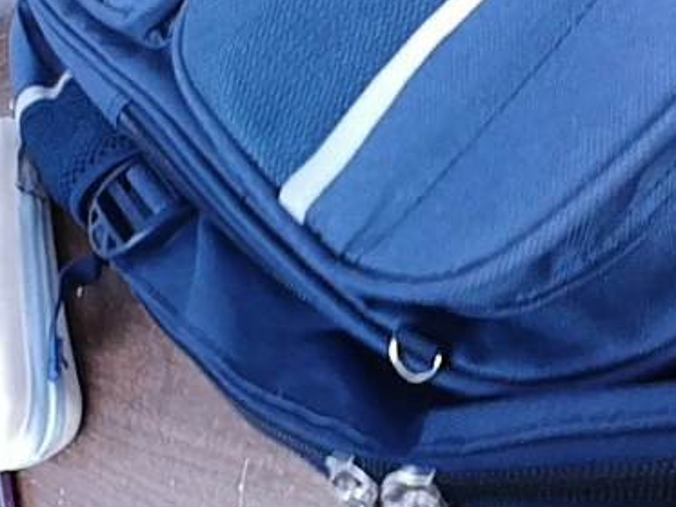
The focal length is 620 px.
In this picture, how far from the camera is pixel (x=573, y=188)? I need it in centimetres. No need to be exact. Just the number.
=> 10
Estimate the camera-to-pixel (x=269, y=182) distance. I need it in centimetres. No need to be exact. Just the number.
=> 15
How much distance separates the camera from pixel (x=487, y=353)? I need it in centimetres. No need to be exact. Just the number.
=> 12
